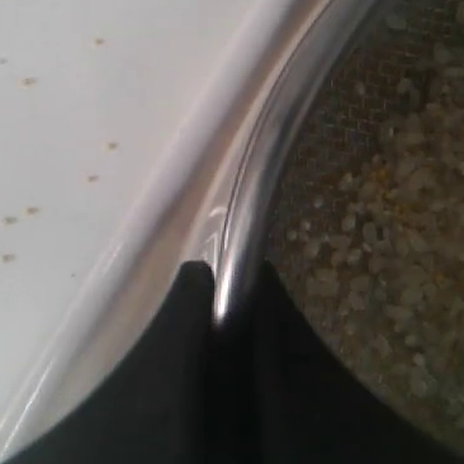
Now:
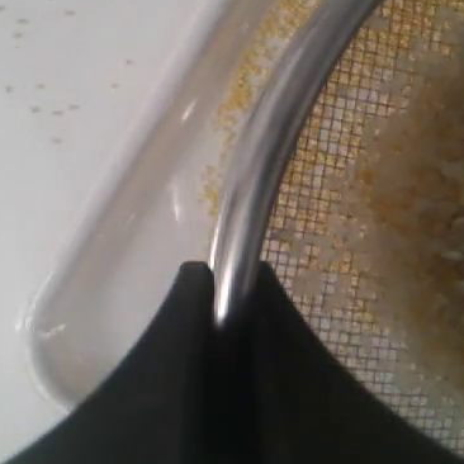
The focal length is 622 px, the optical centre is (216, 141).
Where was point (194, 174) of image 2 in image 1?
hidden
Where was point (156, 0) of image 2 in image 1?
[156, 60]
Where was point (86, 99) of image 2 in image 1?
[62, 199]
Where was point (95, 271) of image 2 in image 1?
hidden
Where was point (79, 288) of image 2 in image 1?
hidden
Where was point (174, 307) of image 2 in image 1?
on the gripper
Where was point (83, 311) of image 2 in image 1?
out of view
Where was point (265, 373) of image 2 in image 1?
on the gripper
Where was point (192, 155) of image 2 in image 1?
hidden
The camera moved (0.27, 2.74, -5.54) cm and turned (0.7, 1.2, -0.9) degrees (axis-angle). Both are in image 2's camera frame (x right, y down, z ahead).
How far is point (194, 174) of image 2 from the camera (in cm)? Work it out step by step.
Same point in image 1: hidden, so can't triangulate
Estimated depth ≈ 20.0 cm
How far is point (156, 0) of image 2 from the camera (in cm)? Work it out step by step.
Same point in image 1: (156, 60)
Lens distortion: small
Without the rotation = (156, 60) rotated by (-0.7, -1.2, 0.9) degrees = (144, 67)
Shift in y = 67 − 0 = 67 px
Pixels from centre = 67 − 141 = -74 px
Depth = (focal length × move down − pixels from centre × move ahead) / shift = (622 × 2.74 − (-74) × (-5.54)) / 67 = (1704.28 − 409.96) / 67 = 1294.32 / 67 = 19.3 cm
